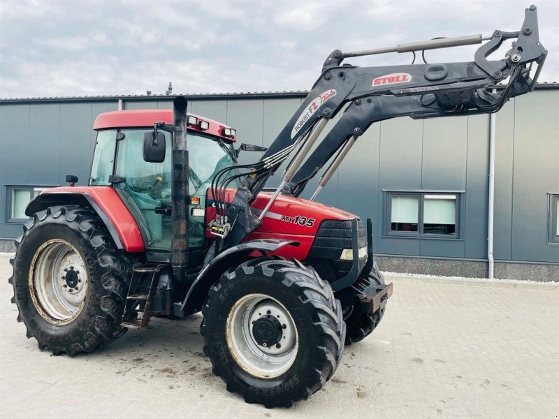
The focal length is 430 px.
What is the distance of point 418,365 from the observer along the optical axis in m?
4.68

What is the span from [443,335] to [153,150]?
448 cm

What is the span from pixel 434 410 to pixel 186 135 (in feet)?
10.9

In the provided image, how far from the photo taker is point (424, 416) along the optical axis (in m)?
3.49

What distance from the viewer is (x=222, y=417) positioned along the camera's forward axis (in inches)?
132

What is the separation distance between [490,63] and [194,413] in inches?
143

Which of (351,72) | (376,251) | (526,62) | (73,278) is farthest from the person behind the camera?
(376,251)

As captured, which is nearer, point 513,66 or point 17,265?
point 513,66

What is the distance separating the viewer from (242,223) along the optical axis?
4.18 meters

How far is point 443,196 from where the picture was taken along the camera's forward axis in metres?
10.2

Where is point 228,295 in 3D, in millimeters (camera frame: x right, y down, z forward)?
(-441, 742, 3723)

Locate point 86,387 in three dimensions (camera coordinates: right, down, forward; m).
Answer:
(-1.68, 1.56, 3.79)

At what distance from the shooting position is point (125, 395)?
3656 mm

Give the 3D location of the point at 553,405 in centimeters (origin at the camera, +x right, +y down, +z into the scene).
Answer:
(242, 173, 382)

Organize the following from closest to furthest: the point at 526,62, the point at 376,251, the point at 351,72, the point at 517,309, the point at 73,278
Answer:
the point at 526,62 → the point at 351,72 → the point at 73,278 → the point at 517,309 → the point at 376,251

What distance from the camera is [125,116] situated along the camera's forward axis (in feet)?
15.7

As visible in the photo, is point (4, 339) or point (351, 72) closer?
point (351, 72)

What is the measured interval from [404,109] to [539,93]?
7.73 meters

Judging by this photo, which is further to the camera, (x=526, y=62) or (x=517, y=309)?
(x=517, y=309)

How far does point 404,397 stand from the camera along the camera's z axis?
12.6ft

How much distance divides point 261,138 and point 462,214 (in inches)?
204

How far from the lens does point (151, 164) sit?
4.65 meters

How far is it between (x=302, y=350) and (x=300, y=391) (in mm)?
318
